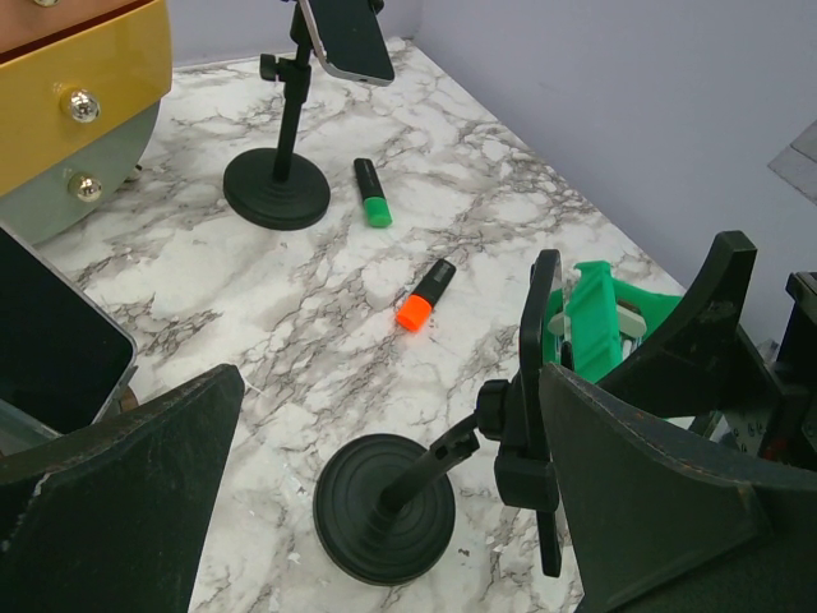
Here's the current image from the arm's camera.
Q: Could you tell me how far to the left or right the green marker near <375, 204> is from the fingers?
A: 3.4 centimetres to the left.
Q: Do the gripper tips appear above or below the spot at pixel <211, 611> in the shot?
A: In the shot, the gripper tips are above the spot at pixel <211, 611>.
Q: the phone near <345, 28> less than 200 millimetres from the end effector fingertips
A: No
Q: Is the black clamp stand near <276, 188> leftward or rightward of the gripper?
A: That's left.
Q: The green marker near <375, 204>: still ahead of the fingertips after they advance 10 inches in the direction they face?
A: Yes
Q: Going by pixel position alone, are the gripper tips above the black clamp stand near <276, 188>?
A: No.
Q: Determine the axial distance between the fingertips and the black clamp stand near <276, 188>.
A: Something like 35.3 centimetres.
